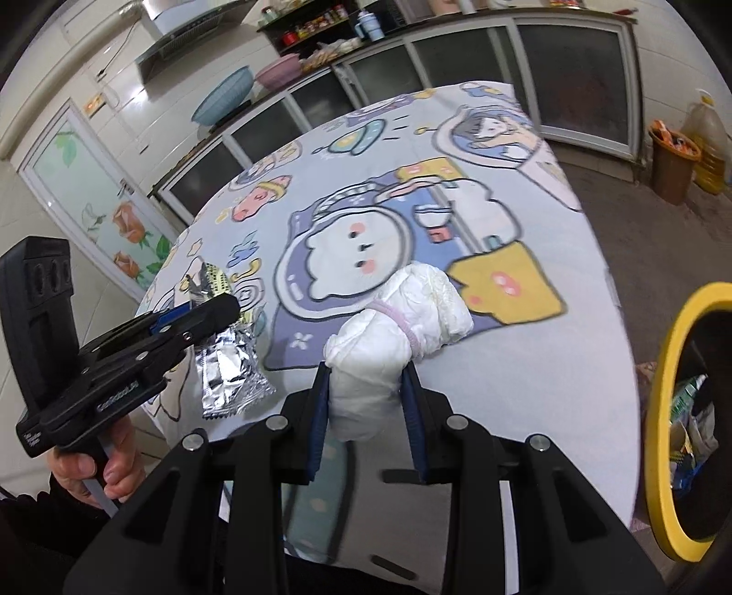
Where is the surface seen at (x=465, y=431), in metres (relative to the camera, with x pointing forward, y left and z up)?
(0.072, -0.029, -0.039)

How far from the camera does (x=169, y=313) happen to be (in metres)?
0.156

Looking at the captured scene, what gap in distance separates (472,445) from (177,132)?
7.708 ft

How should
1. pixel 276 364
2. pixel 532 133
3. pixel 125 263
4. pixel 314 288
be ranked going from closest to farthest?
1. pixel 276 364
2. pixel 314 288
3. pixel 532 133
4. pixel 125 263

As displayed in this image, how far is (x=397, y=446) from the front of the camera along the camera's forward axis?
5.62 inches

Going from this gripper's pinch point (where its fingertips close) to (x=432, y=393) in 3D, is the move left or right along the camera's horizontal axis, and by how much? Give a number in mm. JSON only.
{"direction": "right", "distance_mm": 23}

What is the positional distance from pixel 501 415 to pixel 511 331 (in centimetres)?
5.3

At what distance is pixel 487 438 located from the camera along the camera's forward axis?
0.068 metres

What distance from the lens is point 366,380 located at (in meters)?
0.106

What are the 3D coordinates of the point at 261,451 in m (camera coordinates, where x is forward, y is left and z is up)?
(0.065, 0.029, -0.042)

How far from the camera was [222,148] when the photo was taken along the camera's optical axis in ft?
4.302

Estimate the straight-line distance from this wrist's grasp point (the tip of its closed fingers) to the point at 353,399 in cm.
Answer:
2.4

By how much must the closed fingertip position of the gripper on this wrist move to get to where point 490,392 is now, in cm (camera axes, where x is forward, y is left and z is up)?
(1.1, -6.9, -1.7)

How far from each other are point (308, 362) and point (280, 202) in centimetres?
32.7

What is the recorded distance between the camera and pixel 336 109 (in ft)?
5.375

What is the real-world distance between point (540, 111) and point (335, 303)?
1284 mm

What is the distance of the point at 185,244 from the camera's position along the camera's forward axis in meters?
0.578

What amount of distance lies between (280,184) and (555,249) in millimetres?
491

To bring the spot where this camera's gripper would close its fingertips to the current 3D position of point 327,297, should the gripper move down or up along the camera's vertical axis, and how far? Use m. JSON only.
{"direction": "up", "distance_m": 0.036}

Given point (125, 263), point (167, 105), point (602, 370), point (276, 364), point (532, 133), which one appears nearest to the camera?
point (602, 370)

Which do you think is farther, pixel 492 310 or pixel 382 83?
pixel 382 83

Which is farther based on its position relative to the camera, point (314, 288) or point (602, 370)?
point (314, 288)

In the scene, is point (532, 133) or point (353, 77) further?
point (353, 77)

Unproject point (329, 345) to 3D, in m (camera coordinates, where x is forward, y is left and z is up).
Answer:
(0.118, 0.016, -0.021)

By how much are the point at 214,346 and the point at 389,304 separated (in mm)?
107

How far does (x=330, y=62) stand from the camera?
136.8 centimetres

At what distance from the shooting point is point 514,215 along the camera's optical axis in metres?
0.215
